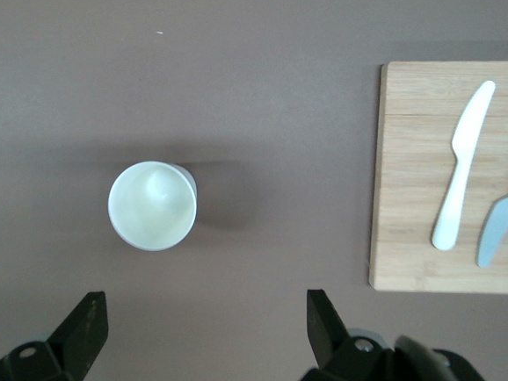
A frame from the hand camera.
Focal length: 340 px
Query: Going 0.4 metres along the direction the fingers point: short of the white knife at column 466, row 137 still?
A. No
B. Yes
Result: A. No
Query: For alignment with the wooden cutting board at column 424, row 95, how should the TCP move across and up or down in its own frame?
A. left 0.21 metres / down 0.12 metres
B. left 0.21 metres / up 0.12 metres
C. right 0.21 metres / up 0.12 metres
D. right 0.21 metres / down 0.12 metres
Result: C. right 0.21 metres / up 0.12 metres
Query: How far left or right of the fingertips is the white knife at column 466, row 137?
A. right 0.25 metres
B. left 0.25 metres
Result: A. right 0.25 metres
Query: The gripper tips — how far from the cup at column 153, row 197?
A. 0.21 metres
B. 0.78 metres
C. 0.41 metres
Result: A. 0.21 metres
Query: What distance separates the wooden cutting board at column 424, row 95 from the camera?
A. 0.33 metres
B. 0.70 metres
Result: A. 0.33 metres
